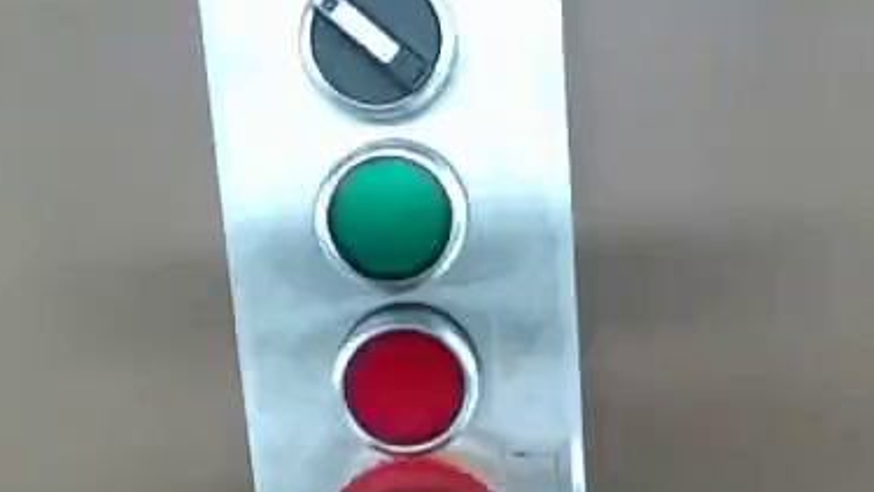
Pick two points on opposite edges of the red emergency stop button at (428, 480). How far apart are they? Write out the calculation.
Physical span ≈ 2.3 cm
Endpoints: (355, 480), (478, 480)
Span in pixels = 478 - 355 = 123 px
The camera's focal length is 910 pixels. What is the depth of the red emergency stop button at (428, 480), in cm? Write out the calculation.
Depth = focal length * physical span / span in pixels = 910 * 2.3 / 123 = 17.0 cm
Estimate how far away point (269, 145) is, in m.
0.177
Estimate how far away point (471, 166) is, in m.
0.179
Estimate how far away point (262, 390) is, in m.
0.185
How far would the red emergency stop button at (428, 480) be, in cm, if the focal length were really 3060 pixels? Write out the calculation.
Depth = focal length * physical span / span in pixels = 3060 * 2.3 / 123 = 57.2 cm
